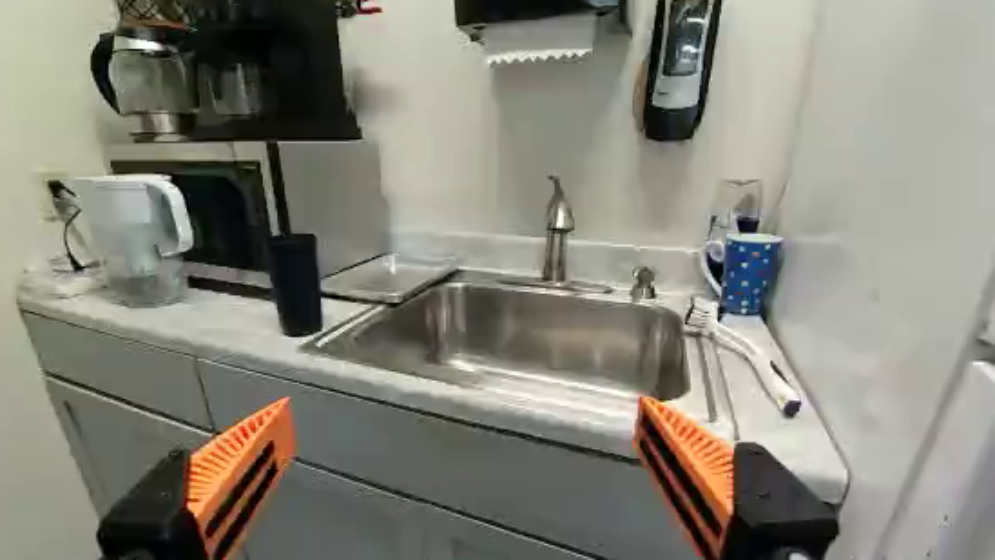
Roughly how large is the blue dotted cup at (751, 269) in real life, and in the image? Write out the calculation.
Physical size ≈ 14.5 cm
Edge pixels: (747, 314), (755, 233)
Apparent size = √((755 − 747)² + (314 − 233)²) = 81 px
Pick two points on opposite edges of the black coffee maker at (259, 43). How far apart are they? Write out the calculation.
Physical size ≈ 28.5 cm
Edge pixels: (194, 46), (337, 40)
Apparent size = √((337 − 194)² + (46 − 40)²) = 143 px
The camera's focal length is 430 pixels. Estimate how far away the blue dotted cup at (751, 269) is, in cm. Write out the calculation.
Depth = focal length × physical size ÷ apparent size = 430 × 14.5 ÷ 81 = 77.0 cm
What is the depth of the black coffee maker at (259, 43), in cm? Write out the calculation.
Depth = focal length × physical size ÷ apparent size = 430 × 28.5 ÷ 143 = 85.7 cm
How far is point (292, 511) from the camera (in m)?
0.801
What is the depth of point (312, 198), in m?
0.916
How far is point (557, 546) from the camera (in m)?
0.584
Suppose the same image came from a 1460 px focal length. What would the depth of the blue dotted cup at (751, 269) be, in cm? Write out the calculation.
Depth = focal length × physical size ÷ apparent size = 1460 × 14.5 ÷ 81 = 261.4 cm
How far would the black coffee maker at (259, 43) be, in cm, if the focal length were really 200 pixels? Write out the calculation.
Depth = focal length × physical size ÷ apparent size = 200 × 28.5 ÷ 143 = 39.9 cm
